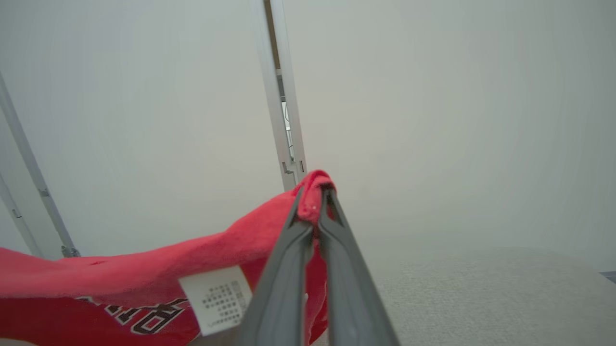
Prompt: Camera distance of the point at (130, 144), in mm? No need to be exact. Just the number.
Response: 770

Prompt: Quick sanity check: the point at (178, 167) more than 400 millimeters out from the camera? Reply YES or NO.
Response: YES

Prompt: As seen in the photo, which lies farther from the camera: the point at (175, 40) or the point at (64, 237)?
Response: point at (64, 237)

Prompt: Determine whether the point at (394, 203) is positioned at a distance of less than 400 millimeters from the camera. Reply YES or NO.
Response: NO

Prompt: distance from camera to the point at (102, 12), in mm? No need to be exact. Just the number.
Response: 657

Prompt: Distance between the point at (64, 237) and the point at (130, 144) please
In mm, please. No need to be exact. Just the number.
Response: 573

